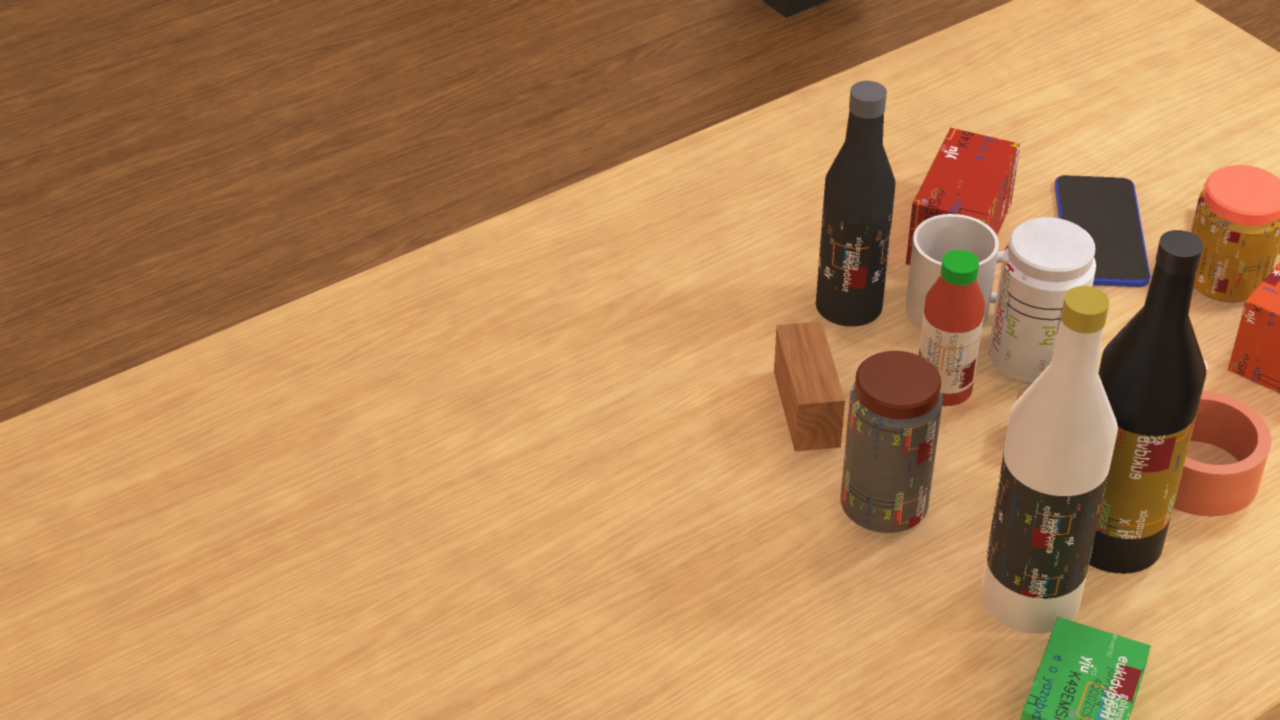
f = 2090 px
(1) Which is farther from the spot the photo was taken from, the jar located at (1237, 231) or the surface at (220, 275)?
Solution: the surface at (220, 275)
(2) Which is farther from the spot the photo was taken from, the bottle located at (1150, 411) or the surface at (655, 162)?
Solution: the surface at (655, 162)
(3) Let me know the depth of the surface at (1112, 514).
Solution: 160 cm
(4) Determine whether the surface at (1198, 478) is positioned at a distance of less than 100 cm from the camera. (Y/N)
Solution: N
